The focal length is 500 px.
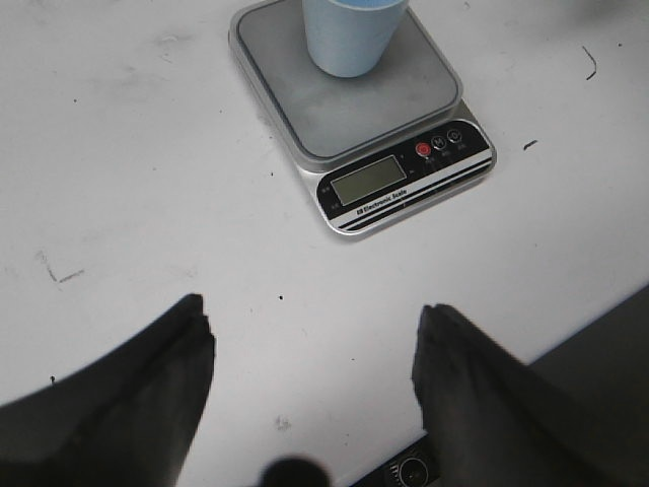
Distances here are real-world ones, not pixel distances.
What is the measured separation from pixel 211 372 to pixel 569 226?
1.137 feet

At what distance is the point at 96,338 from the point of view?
0.33 metres

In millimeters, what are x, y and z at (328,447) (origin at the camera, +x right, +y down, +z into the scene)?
(2, 144, 317)

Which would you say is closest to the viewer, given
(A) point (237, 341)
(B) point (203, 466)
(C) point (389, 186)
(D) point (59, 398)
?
(D) point (59, 398)

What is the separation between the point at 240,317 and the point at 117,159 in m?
0.15

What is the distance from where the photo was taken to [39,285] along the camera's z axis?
0.34 meters

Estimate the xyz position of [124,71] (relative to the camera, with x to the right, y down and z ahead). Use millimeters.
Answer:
(-161, -120, 402)

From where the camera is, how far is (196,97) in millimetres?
400

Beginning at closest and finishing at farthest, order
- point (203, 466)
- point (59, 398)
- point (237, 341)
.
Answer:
1. point (59, 398)
2. point (203, 466)
3. point (237, 341)

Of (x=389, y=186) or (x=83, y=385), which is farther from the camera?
(x=389, y=186)

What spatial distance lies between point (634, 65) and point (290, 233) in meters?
0.35

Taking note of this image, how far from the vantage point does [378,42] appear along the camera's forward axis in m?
0.33

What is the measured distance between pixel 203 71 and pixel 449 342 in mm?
364

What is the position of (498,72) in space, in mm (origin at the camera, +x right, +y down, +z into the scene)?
(151, -129, 436)

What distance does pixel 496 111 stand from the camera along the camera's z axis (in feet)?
1.38

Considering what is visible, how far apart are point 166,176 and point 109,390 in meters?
0.32

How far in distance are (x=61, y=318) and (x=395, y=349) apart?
22.5 cm

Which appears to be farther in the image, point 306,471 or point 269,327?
point 269,327

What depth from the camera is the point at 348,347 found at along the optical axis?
0.34 m

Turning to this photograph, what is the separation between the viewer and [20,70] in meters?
0.39

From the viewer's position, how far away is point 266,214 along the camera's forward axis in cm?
37.0

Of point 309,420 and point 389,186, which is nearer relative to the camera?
point 309,420

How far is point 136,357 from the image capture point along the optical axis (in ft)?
0.29
